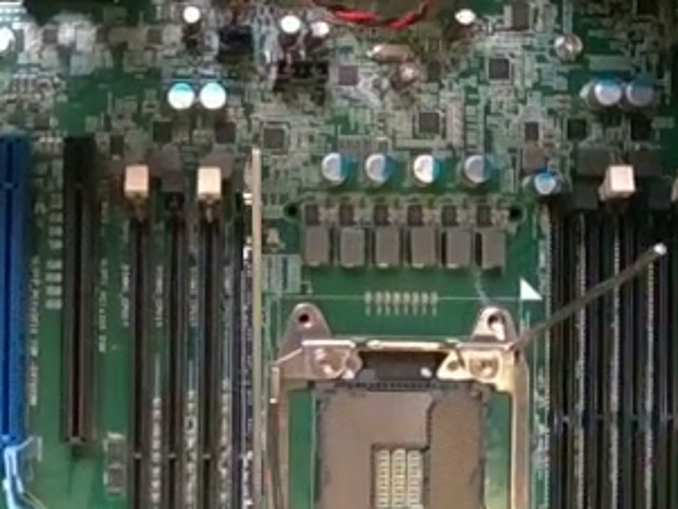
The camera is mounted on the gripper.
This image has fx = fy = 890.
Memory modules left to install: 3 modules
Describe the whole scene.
A green computer motherboard is seen from above, with a metal-framed processor socket near the bottom and long dark memory slots on both sides. A lever sticks out to the right of the socket, and a blue slot runs along the left edge. Small chips, capacitors and a twisted red and black wire fill the upper part.

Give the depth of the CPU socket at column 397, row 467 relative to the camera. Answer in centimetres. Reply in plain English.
That's 27.0 centimeters.

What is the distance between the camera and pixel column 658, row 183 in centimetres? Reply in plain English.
Roughly 26.5 centimeters.

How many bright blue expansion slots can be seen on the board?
Just one

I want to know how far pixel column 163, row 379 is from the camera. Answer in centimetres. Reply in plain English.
The camera is 26.0 centimeters from pixel column 163, row 379.

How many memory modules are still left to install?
There are 3 modules left to install.

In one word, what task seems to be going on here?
Assembly

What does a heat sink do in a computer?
Draws heat away from components

